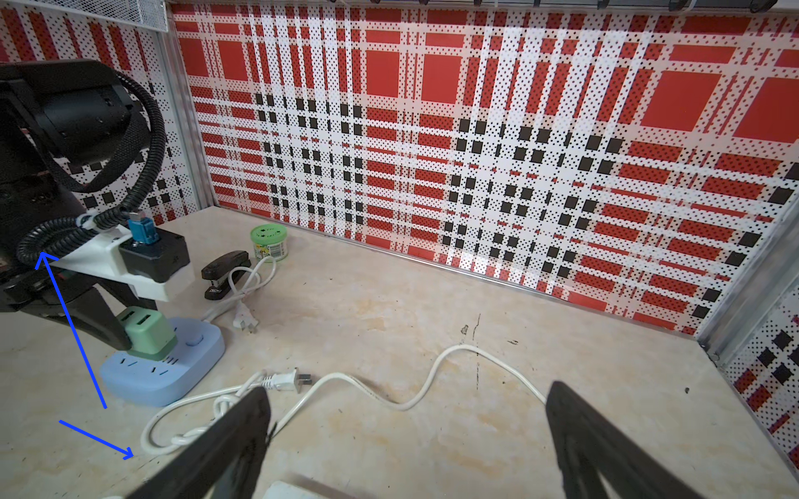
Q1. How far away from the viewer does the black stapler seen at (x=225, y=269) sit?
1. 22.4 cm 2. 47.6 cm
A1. 2

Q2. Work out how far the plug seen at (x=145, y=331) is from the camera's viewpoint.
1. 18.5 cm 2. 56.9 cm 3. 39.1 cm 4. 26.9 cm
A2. 4

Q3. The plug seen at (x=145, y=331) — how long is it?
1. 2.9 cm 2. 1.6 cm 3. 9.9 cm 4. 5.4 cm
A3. 4

